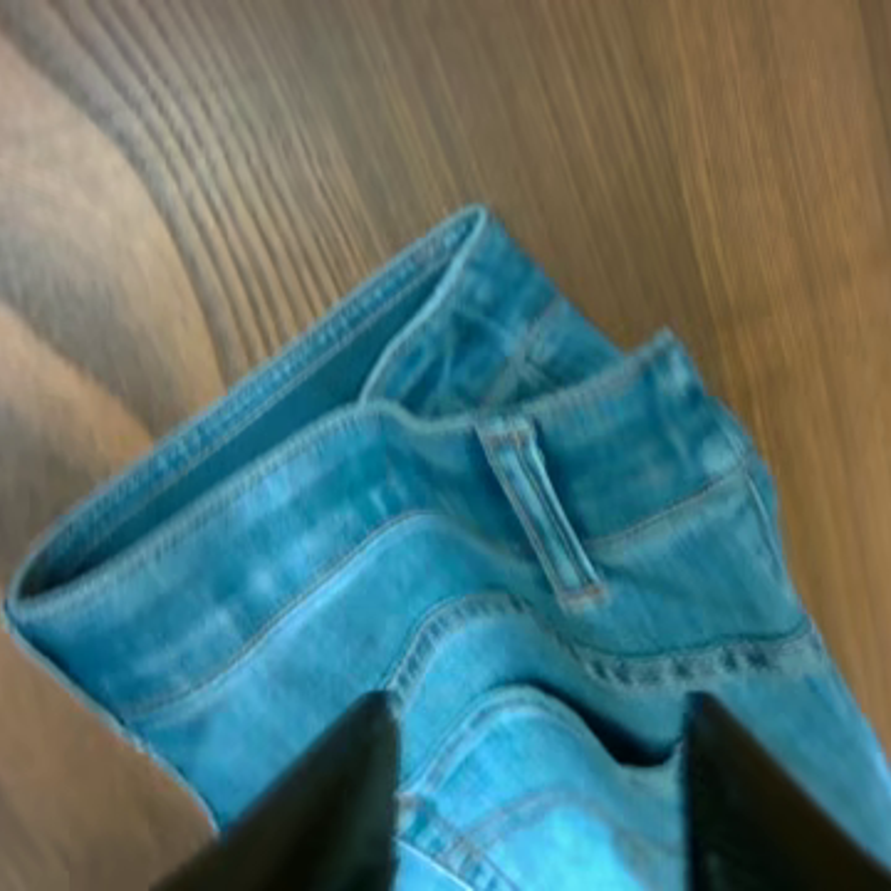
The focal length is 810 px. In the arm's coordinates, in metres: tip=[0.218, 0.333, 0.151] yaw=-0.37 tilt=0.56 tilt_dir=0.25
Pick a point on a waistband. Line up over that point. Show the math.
Waistband: pixel (332, 454)
Going straight down, the gripper lands at: (299, 495)
Offset right in the picture: about 0.011 m
Offset up in the picture: about 0.012 m
Picture right, in the arm's axes = (cos(yaw), sin(yaw)) = (cos(-0.37), sin(-0.37)) = (0.932, -0.362)
Picture up, in the arm's axes = (-sin(yaw), cos(yaw)) = (0.362, 0.932)
Move = offset right * picture right + offset up * picture up = 0.011 * (0.932, -0.362) + 0.012 * (0.362, 0.932) = (0.015, 0.007) m
New position = tip + move = (0.218, 0.333) + (0.015, 0.007) = (0.233, 0.340) m
Distance to move = sqrt(0.015^2 + 0.007^2) = 0.017 m
Lined up already (within 0.02 m)? 0.017 < 0.02, so yes
